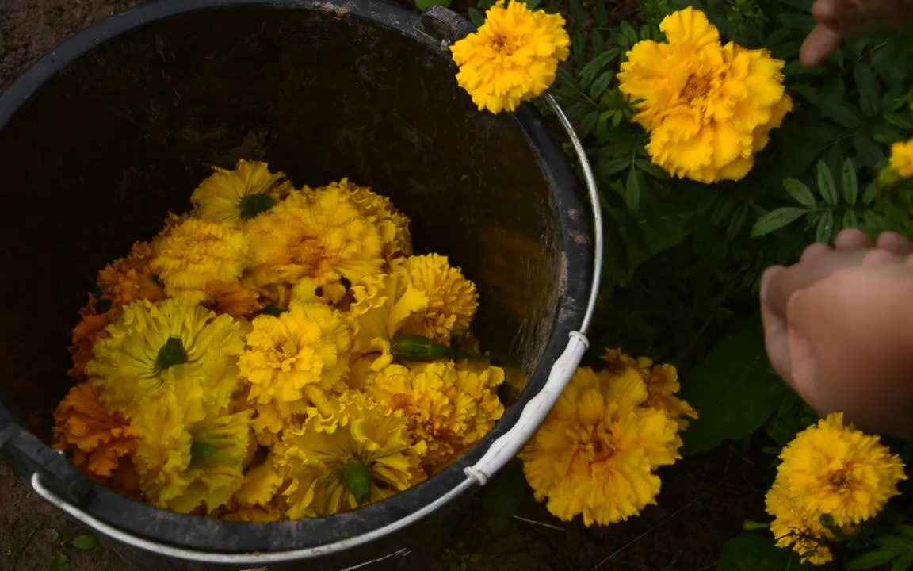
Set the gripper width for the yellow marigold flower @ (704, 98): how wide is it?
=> 0.077 metres.
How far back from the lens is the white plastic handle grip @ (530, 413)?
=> 0.570 metres.
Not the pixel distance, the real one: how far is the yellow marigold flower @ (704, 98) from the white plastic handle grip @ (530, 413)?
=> 0.176 metres.
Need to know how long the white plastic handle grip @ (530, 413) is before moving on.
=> 0.083 metres.
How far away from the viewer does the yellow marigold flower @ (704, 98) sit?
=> 0.606 metres.
